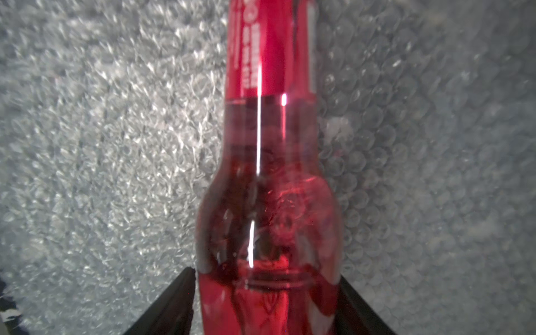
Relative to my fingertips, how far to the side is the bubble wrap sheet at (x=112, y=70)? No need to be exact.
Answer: 7 cm to the left
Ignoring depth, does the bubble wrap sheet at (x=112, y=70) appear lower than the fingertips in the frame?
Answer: no
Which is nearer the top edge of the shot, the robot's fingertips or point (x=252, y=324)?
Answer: the robot's fingertips
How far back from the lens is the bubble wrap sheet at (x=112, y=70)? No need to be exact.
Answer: 9 cm
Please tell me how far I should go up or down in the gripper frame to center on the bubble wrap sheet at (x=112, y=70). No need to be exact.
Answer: 9 cm up
